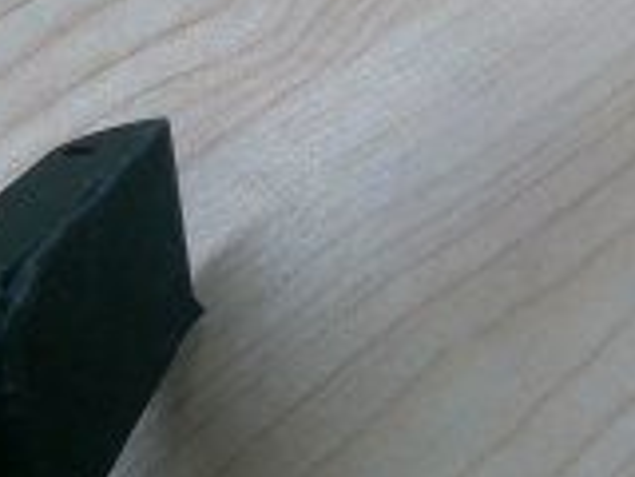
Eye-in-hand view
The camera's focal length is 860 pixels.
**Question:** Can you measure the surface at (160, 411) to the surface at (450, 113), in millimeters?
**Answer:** I get 51 millimeters.

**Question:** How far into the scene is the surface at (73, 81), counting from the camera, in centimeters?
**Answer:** Approximately 11.9 centimeters.

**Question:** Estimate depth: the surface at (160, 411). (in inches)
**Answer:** I'd say 4.0 inches.

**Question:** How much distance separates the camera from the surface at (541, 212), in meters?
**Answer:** About 0.105 meters.

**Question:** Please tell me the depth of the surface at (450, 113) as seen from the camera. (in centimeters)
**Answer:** 11.1 centimeters or so.

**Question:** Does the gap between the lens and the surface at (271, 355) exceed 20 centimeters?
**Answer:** No.

